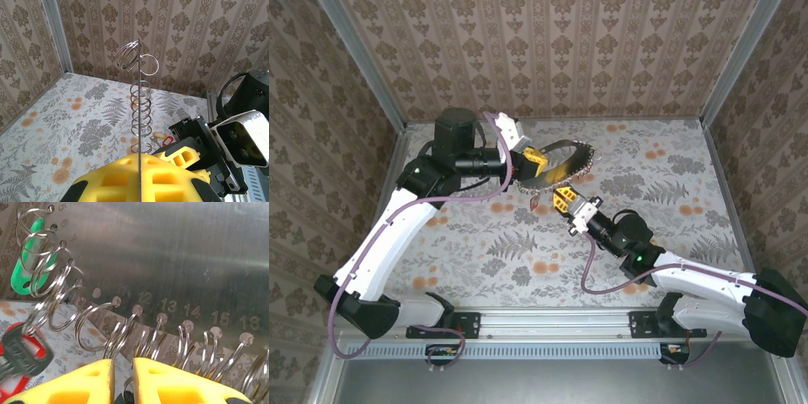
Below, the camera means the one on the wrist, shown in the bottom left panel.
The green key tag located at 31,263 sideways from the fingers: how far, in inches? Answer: 1.8 in to the left
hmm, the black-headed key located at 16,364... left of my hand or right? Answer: Left
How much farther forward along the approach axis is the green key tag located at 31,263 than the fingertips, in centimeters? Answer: 5.0 cm
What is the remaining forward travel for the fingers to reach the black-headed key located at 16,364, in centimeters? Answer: 1.7 cm
